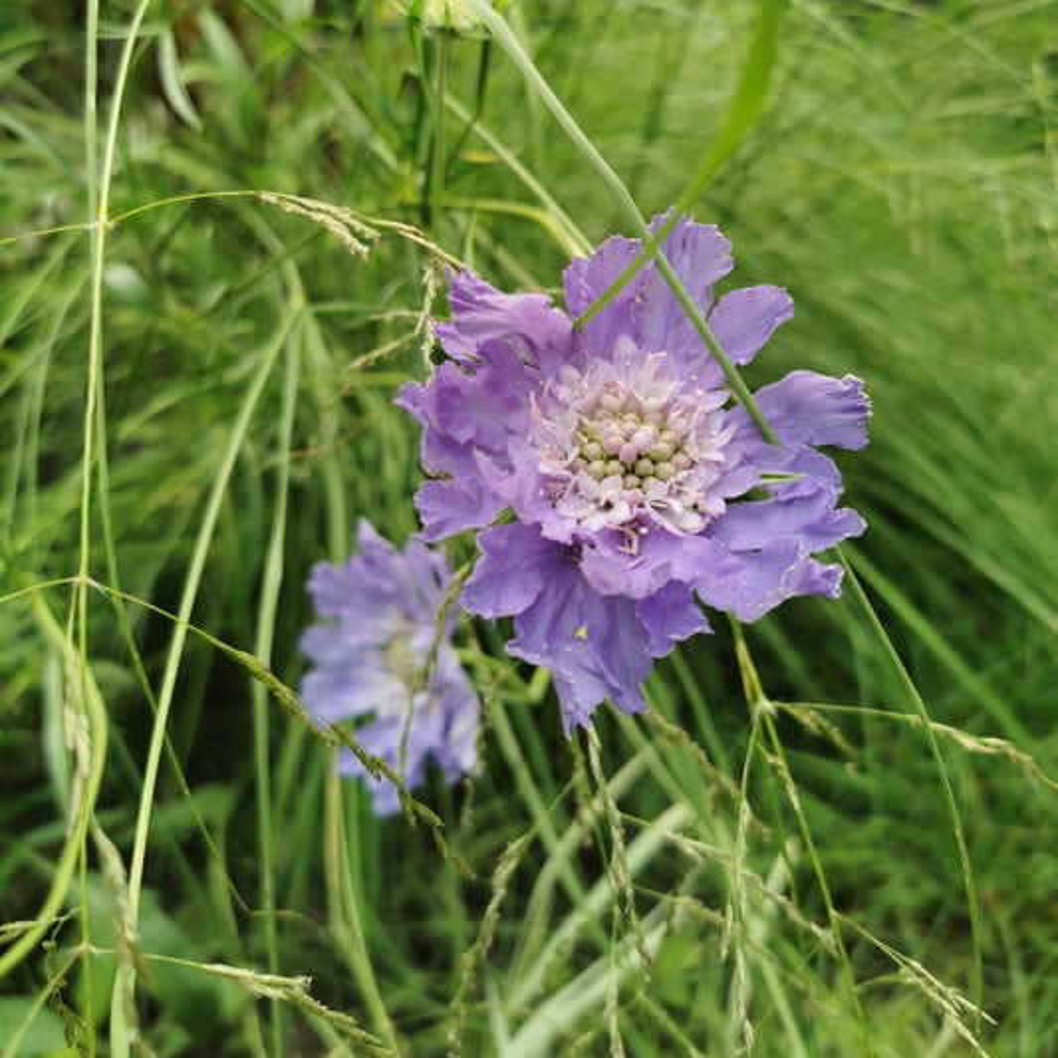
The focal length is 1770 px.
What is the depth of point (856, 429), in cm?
19.7
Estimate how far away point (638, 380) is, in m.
0.204
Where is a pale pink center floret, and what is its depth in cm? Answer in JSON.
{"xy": [632, 445], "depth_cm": 20.2}
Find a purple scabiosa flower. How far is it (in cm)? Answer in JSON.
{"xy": [628, 463], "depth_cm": 20.3}
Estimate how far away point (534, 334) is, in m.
0.197
